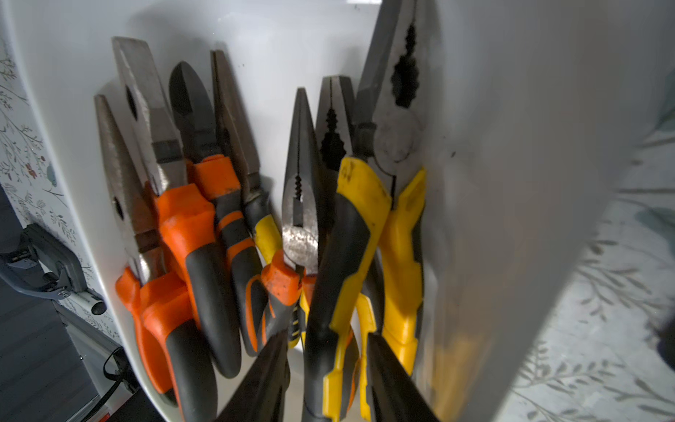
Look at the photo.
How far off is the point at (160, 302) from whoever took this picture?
0.108 m.
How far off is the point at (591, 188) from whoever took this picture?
0.086 m.
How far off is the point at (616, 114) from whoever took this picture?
0.077 m.
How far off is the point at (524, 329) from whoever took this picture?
0.111 m.
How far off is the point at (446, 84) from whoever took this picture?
0.090 m.
